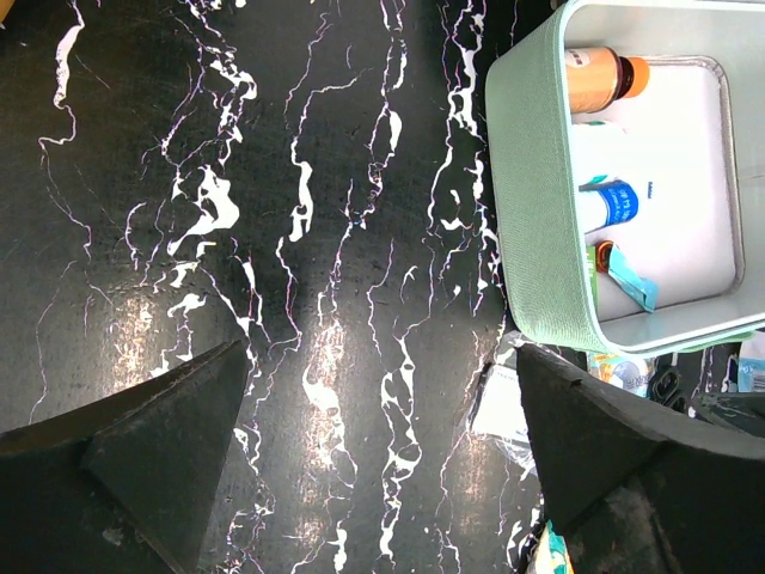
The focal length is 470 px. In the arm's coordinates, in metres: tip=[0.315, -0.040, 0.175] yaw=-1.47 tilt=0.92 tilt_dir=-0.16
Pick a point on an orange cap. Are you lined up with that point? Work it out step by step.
Orange cap: at (641, 71)
Going straight down, the gripper lands at: (299, 322)
Gap right in the image ≈ 0.238 m
Gap up in the image ≈ 0.185 m
Image right, in the arm's axes = (cos(yaw), sin(yaw)) = (cos(-1.47), sin(-1.47)) = (0.101, -0.995)
Image up, in the arm's axes = (-sin(yaw), cos(yaw)) = (0.995, 0.101)
Move = gap right × image right + gap up × image up = 0.238 × (0.101, -0.995) + 0.185 × (0.995, 0.101) = (0.208, -0.218) m
Goal = tip + move = (0.315, -0.040) + (0.208, -0.218) = (0.523, -0.258) m
Length of the move = √(0.208² + (-0.218)²) = 0.301 m
Lined up (within 0.02 m)? 0.301 ≥ 0.02, so no
